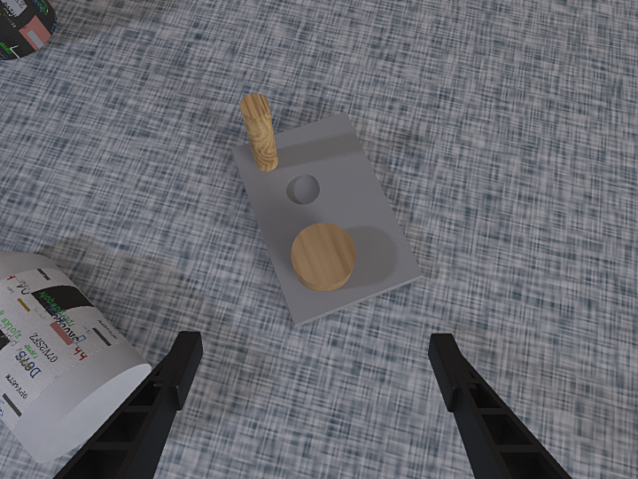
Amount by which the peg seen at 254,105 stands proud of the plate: 5.8 cm
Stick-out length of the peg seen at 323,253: 1.9 cm
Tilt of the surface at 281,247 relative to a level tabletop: 0°
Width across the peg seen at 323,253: 3.6 cm
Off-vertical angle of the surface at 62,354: 63°
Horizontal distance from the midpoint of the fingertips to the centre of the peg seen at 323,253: 5.1 cm
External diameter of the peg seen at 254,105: 1.4 cm
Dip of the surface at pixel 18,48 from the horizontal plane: 89°
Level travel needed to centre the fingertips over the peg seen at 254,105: 12.2 cm
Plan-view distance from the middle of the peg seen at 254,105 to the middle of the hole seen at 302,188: 3.0 cm
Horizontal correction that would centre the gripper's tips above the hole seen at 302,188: 9.9 cm
